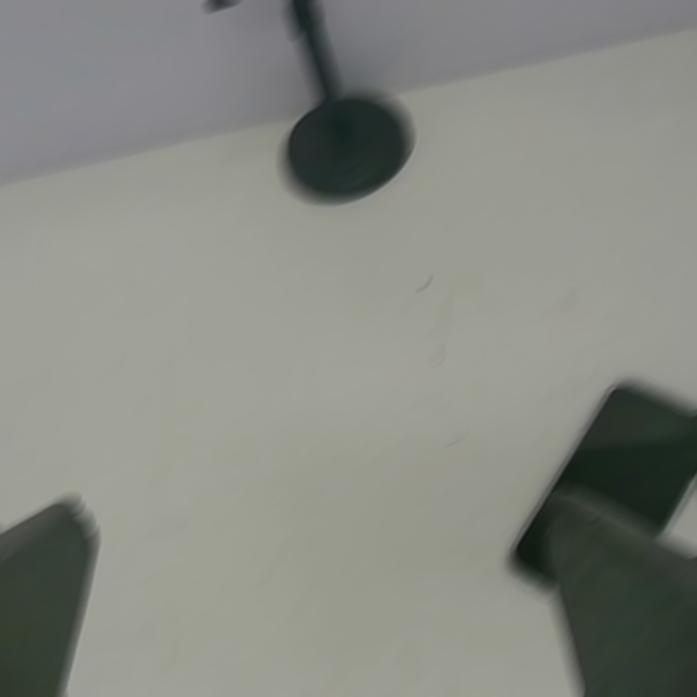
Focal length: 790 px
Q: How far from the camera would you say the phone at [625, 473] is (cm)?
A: About 48.1 centimetres.
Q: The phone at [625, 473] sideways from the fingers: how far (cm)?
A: For the phone at [625, 473]: 18.6 centimetres to the right.
